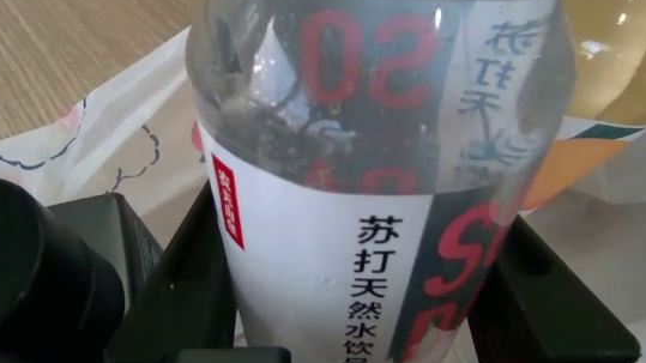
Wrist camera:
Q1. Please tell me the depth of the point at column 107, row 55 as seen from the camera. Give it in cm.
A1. 23.1 centimeters

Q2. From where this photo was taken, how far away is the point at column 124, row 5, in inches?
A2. 10.0 inches

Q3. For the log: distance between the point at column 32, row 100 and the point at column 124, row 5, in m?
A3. 0.091 meters

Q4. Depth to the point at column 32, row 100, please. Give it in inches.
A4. 8.3 inches

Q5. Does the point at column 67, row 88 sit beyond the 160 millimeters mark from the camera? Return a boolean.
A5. true

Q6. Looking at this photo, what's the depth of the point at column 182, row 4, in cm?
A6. 26.2 centimeters

